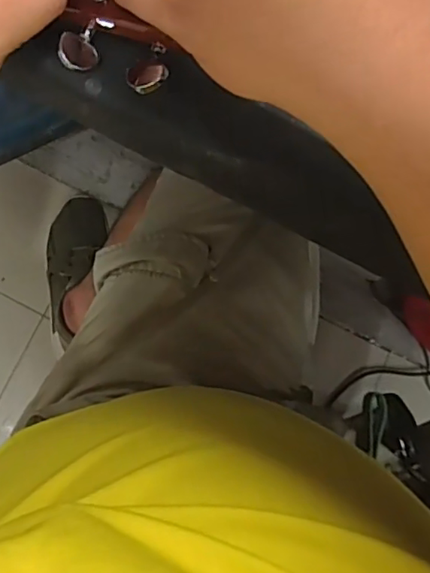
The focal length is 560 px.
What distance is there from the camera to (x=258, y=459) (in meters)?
0.340

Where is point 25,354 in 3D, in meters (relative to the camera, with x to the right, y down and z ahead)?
(-0.346, 0.119, 0.998)

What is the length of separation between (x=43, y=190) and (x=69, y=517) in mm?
805

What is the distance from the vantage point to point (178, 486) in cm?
31.1

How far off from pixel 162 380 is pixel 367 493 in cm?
16.0

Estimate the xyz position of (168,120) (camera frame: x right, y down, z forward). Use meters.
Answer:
(-0.026, -0.091, 0.293)

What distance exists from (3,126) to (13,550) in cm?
52.3

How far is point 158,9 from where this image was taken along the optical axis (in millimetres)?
189

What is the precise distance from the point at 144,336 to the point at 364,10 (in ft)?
1.106

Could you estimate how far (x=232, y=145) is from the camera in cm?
29.1

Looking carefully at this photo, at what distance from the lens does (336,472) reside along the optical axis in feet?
1.176

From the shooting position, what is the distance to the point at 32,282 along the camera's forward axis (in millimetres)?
1000

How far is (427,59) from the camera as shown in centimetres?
16.8

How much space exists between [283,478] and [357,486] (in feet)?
0.164

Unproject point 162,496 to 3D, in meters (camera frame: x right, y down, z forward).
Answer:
(-0.030, 0.104, 0.305)

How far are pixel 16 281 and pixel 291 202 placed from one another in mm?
791

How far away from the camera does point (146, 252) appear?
49.9 centimetres

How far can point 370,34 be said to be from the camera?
0.163 meters
